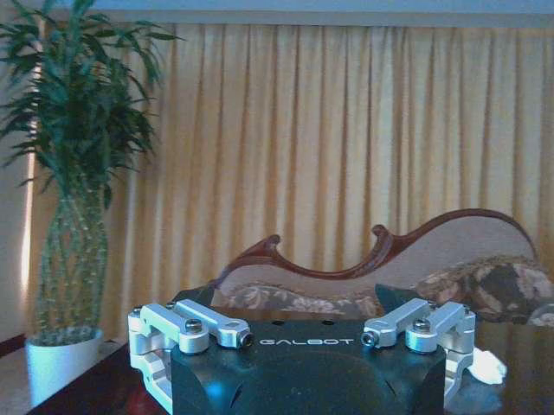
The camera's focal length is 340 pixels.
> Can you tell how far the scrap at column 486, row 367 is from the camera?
0.39 meters
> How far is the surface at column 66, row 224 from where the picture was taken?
1.72 meters
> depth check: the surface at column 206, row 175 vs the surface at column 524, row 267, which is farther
the surface at column 206, row 175
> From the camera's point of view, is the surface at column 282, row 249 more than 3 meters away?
no
